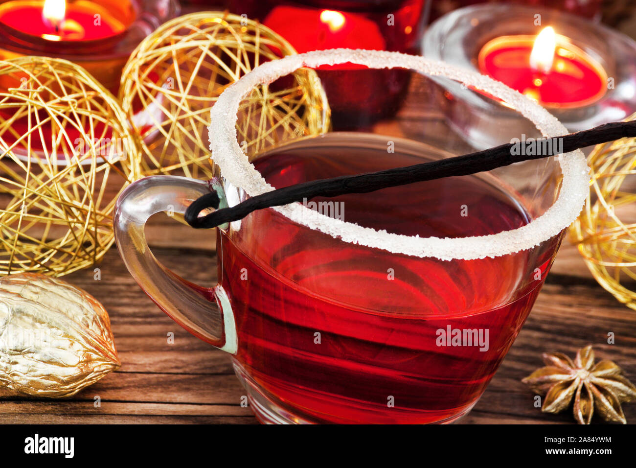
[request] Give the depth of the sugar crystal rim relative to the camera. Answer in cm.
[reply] Approximately 20.3cm
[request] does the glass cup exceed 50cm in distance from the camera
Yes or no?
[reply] No
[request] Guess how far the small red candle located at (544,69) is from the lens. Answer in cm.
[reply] Approximately 35.3cm
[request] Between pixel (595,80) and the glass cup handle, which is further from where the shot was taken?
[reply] Pixel (595,80)
